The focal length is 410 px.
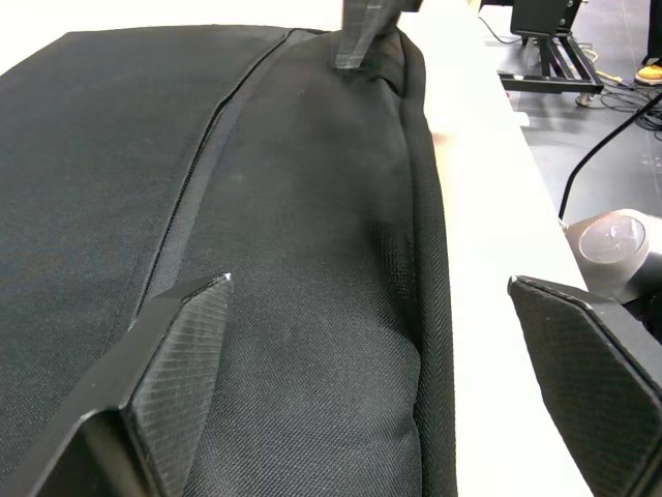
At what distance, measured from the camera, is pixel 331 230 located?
16.0 cm

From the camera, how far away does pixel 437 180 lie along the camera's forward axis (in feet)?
0.593

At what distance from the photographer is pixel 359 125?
0.660 ft

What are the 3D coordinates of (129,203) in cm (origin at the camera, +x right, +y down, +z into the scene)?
(-8.0, -1.7, 16.0)

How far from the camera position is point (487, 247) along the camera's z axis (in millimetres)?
192

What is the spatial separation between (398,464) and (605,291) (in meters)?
0.385

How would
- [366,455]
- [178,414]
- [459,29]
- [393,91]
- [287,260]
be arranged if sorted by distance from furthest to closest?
[459,29] > [393,91] > [287,260] > [366,455] > [178,414]

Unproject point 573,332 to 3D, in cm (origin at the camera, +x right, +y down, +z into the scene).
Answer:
(4.5, 1.6, 7.6)

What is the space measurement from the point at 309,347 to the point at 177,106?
152 mm

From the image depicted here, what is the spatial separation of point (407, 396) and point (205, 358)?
0.063 m

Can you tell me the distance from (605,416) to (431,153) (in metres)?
0.146

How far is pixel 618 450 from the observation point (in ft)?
0.210

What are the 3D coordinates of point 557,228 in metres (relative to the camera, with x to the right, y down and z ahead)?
(0.114, -0.010, 0.205)

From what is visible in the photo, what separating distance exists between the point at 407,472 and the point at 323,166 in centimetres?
12.7

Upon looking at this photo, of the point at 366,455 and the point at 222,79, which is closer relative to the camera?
the point at 366,455

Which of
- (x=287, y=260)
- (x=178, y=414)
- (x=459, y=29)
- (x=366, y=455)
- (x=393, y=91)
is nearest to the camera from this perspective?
(x=178, y=414)

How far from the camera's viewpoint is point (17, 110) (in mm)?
197

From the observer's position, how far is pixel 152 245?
0.143 meters

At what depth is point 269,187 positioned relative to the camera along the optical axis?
17.0cm

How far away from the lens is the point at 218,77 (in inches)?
9.17

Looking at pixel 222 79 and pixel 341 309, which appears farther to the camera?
pixel 222 79

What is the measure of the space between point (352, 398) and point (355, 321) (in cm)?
2.5

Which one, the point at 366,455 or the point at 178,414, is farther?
the point at 366,455
